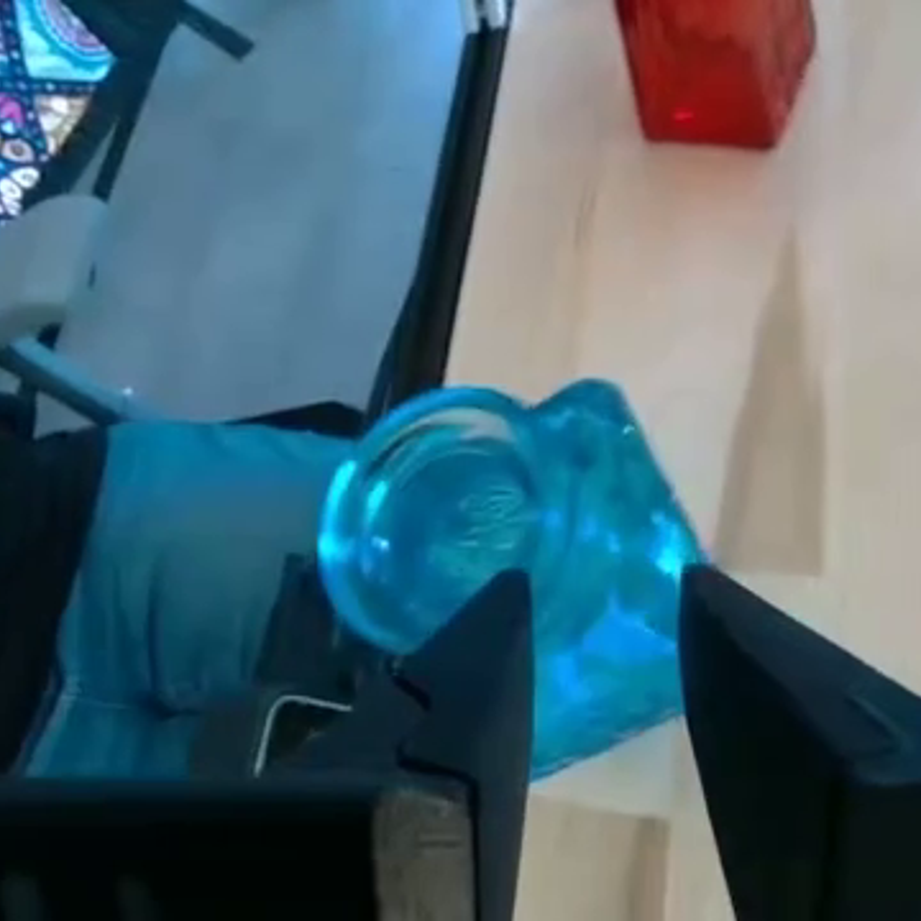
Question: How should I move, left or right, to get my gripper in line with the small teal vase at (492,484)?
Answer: left

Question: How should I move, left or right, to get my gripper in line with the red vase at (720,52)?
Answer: right

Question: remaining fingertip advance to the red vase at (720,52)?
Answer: approximately 20.0 cm

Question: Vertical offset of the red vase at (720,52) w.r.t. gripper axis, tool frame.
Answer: up by 8.6 cm

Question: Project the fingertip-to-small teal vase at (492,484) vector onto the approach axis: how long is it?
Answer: approximately 4.4 cm

